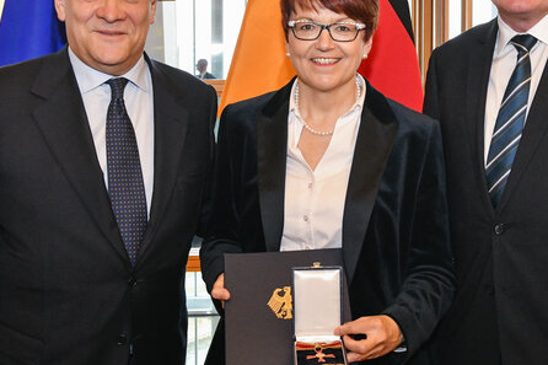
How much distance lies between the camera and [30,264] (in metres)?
1.79

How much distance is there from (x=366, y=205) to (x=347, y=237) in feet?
0.29

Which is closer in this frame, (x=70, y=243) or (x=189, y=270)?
(x=70, y=243)

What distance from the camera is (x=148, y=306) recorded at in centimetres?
184

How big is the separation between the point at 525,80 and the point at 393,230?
1.70ft

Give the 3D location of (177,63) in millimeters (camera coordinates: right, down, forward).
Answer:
(-530, -659, 4038)

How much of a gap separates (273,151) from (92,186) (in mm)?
442

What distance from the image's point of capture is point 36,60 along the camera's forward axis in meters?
1.91

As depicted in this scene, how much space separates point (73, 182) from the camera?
177 cm

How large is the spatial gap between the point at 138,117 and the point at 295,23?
1.59 ft

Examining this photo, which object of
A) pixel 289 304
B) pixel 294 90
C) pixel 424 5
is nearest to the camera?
pixel 289 304

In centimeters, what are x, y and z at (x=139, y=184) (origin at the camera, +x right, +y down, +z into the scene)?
(-33, 1, 183)

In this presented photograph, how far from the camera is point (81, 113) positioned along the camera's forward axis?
1.83m

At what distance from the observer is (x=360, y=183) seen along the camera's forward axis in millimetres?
1754

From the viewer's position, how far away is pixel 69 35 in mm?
1900

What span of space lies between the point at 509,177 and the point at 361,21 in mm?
531

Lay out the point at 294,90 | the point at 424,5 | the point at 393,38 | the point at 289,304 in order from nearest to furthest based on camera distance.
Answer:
the point at 289,304, the point at 294,90, the point at 393,38, the point at 424,5

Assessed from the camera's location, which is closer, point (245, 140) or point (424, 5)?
point (245, 140)

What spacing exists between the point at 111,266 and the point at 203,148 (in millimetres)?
408

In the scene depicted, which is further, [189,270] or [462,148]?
[189,270]

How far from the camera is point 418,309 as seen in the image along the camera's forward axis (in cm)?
171

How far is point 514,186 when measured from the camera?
1.75m

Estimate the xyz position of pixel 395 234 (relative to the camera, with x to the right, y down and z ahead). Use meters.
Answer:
(0.30, 0.13, 1.77)
